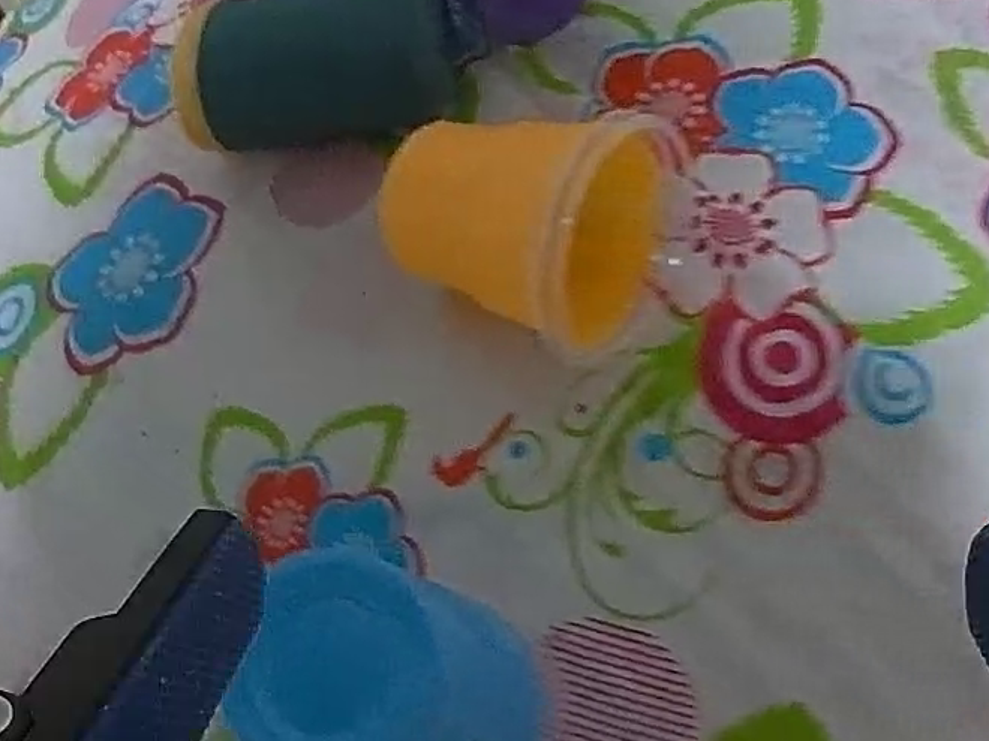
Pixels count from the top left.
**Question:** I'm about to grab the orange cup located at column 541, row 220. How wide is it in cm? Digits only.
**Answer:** 6.0

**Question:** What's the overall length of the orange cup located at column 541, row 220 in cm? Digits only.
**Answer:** 8.9

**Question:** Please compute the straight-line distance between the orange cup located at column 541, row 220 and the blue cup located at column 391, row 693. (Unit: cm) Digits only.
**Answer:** 13.1

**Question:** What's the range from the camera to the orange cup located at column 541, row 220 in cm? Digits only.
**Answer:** 25.1

